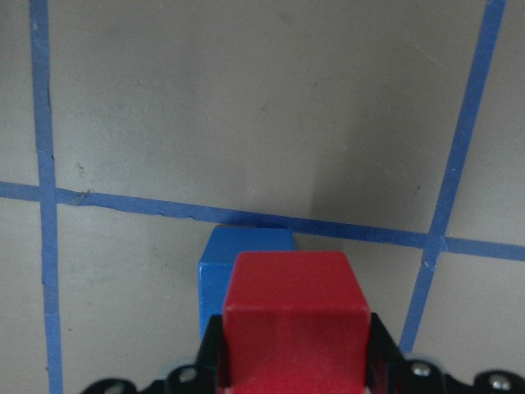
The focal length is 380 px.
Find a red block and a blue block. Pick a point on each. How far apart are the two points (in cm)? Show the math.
Red block: pixel (296, 323), depth ≈ 12.5 cm
Blue block: pixel (228, 241), depth ≈ 21.1 cm
Gap in the image plane ≈ 3.5 cm
Depth gap = 21.1 − 12.5 = 8.6 cm
Straight-line distance = √(gap in the image plane² + depth gap²) = √(3.5² + 8.6²) = 9.3 cm
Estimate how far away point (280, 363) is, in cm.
12.9
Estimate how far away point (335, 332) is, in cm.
12.6
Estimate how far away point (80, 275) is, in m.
0.245
